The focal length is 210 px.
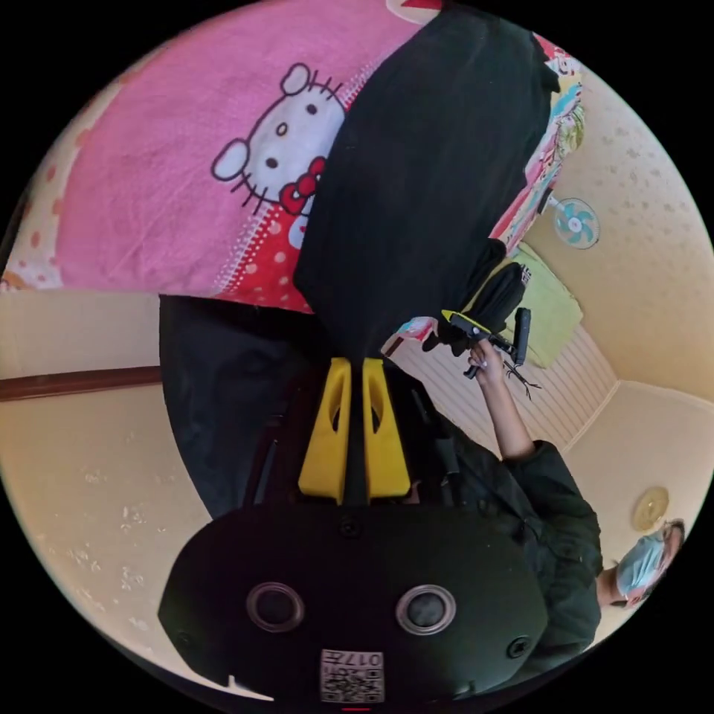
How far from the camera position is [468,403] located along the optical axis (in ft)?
8.10

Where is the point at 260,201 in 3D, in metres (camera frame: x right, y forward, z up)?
(-0.053, 0.085, 0.088)

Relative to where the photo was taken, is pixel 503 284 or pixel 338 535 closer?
pixel 338 535

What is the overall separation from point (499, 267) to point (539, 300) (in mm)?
1887

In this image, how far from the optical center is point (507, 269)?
481mm

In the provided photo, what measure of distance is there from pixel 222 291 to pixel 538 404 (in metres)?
3.01

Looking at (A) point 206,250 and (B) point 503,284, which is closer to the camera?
(A) point 206,250

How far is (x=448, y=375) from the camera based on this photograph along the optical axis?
101.75 inches

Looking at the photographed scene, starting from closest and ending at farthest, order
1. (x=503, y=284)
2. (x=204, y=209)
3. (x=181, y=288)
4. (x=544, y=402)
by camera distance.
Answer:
(x=204, y=209) < (x=181, y=288) < (x=503, y=284) < (x=544, y=402)

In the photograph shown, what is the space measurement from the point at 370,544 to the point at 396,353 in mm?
2887

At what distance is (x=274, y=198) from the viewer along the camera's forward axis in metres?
0.09

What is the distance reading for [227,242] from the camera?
9.3cm

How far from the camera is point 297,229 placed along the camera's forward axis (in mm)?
117

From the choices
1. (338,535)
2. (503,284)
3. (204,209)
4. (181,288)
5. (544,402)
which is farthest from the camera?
(544,402)

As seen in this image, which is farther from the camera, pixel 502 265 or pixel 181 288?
pixel 502 265

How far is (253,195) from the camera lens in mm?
80

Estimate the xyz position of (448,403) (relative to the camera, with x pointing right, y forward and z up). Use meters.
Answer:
(1.181, 2.609, -0.508)

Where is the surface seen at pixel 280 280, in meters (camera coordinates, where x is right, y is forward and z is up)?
(-0.059, 0.144, 0.064)

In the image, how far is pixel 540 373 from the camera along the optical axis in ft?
6.36

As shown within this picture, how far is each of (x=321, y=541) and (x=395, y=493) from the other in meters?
0.03

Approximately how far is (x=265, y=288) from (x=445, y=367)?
107.15 inches

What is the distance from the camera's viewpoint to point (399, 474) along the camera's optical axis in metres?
0.07

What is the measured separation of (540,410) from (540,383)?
14.15 inches
